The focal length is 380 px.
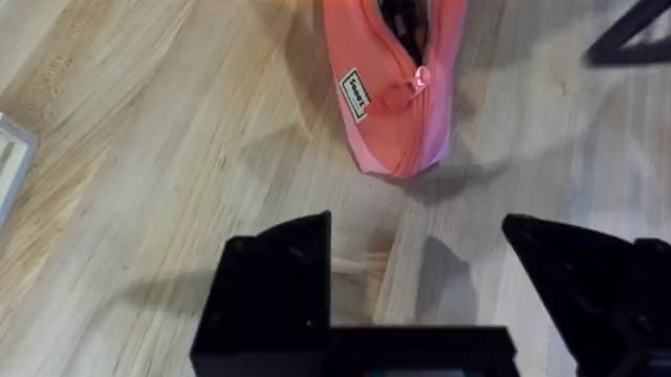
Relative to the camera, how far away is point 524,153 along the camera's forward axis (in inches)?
13.43

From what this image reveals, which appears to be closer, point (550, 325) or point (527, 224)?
point (527, 224)

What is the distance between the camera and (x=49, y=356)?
24.6 cm

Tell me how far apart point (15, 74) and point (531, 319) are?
0.444m

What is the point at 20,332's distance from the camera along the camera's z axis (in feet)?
0.812

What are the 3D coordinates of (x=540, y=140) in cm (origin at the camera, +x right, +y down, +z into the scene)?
(18.9, -4.7, 34.7)

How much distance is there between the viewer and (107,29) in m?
0.317

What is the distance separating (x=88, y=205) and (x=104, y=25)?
155 millimetres

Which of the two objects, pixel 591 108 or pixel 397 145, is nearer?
pixel 397 145

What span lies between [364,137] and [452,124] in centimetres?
9.5

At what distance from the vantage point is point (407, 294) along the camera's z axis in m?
0.290

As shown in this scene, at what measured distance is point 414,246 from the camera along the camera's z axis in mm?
302

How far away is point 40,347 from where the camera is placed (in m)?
0.247

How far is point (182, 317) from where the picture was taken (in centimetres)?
26.4

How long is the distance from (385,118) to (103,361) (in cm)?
24.8

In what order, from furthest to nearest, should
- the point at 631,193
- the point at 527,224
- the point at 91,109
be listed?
the point at 631,193
the point at 91,109
the point at 527,224

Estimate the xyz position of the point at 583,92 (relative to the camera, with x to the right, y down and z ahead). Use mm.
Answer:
(243, -97, 370)

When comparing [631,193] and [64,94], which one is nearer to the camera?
[64,94]

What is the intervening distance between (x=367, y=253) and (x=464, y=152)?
0.416 feet

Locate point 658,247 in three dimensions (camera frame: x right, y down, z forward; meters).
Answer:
(0.151, 0.026, 0.176)

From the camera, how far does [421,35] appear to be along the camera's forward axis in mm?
309

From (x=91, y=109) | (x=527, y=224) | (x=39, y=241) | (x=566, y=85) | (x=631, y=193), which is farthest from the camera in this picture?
(x=566, y=85)

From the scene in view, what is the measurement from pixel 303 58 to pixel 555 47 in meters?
0.254
